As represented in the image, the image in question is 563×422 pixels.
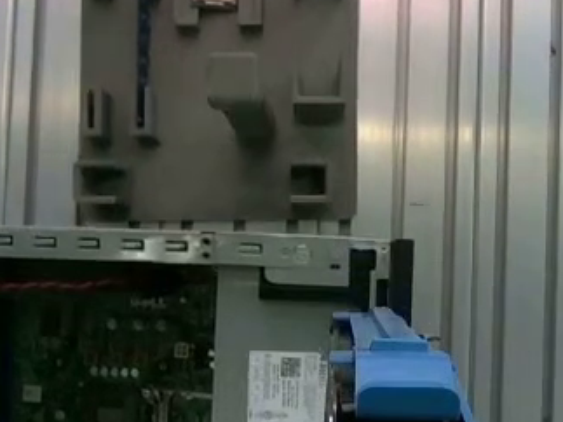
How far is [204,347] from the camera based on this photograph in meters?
0.505

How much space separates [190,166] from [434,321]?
219 mm

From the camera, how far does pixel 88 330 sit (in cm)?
51.2

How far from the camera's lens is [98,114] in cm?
51.7

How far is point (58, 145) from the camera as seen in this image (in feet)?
1.791

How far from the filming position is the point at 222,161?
53.0 cm

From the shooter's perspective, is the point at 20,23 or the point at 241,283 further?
the point at 20,23

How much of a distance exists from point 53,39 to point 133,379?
0.266 metres

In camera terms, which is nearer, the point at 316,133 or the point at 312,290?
the point at 312,290

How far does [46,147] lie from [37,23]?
96mm

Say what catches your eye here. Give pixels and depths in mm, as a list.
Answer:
- tray (217,74): 392 mm
- case (51,414): 509 mm

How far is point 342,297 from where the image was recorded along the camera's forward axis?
1.182 feet

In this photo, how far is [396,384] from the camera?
115mm

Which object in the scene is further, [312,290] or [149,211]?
[149,211]

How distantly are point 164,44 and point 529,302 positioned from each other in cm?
34.0

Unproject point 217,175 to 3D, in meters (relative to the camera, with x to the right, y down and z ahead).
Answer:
(-0.048, -0.026, 0.530)

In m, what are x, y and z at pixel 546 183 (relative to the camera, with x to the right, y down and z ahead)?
(0.204, -0.021, 0.520)

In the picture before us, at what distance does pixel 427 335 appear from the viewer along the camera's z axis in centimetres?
51.8
